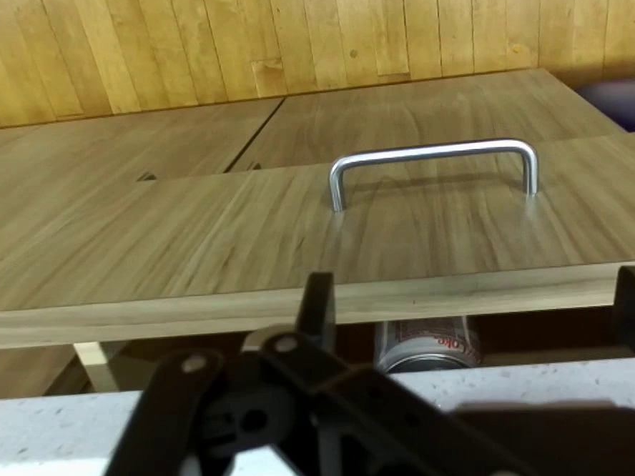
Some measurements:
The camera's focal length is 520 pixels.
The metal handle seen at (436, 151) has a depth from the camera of 248 mm.
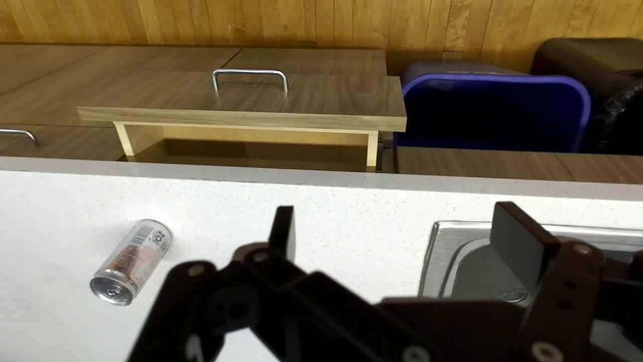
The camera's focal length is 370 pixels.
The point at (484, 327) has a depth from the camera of 88 mm.
